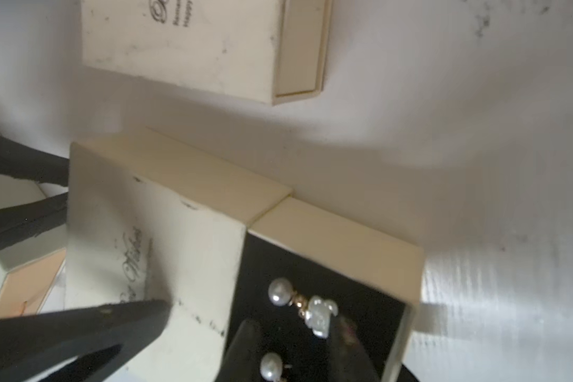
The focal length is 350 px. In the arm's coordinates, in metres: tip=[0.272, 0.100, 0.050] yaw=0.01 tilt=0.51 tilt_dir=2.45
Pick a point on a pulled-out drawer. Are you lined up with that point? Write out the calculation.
Pulled-out drawer: at (354, 252)
Spot straight below the gripper: (297, 324)
Error right in the image ≈ 0.013 m
Error up in the image ≈ 0.018 m
Image right, in the arm's axes = (cos(yaw), sin(yaw)) = (cos(0.01), sin(0.01)) = (1.000, 0.010)
Image up, in the arm's axes = (-sin(yaw), cos(yaw)) = (-0.010, 1.000)
Move = error right · image right + error up · image up = 0.013 · (1.000, 0.010) + 0.018 · (-0.010, 1.000) = (0.013, 0.018) m
New position = tip + move = (0.272, 0.100) + (0.013, 0.018) = (0.285, 0.118) m
Distance to move = √(0.013² + 0.018²) = 0.022 m
Lined up (within 0.02 m)? 0.022 ≥ 0.02, so no
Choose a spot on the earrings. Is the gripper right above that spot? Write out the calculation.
Earrings: at (272, 367)
Spot straight below the gripper: (297, 324)
Error right in the image ≈ -0.007 m
Error up in the image ≈ -0.013 m
Image right, in the arm's axes = (cos(yaw), sin(yaw)) = (cos(0.01), sin(0.01)) = (1.000, 0.010)
Image up, in the arm's axes = (-sin(yaw), cos(yaw)) = (-0.010, 1.000)
Move = error right · image right + error up · image up = -0.007 · (1.000, 0.010) + (-0.013) · (-0.010, 1.000) = (-0.007, -0.013) m
New position = tip + move = (0.272, 0.100) + (-0.007, -0.013) = (0.265, 0.087) m
Distance to move = √((-0.007)² + (-0.013)²) = 0.015 m
Lined up (within 0.02 m)? 0.015 < 0.02, so yes
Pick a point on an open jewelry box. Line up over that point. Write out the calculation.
Open jewelry box: at (157, 262)
Spot straight below the gripper: (297, 324)
Error right in the image ≈ -0.053 m
Error up in the image ≈ 0.008 m
Image right, in the arm's axes = (cos(yaw), sin(yaw)) = (cos(0.01), sin(0.01)) = (1.000, 0.010)
Image up, in the arm's axes = (-sin(yaw), cos(yaw)) = (-0.010, 1.000)
Move = error right · image right + error up · image up = -0.053 · (1.000, 0.010) + 0.008 · (-0.010, 1.000) = (-0.053, 0.007) m
New position = tip + move = (0.272, 0.100) + (-0.053, 0.007) = (0.219, 0.107) m
Distance to move = √((-0.053)² + 0.007²) = 0.053 m
Lined up already (within 0.02 m)? 0.053 ≥ 0.02, so no
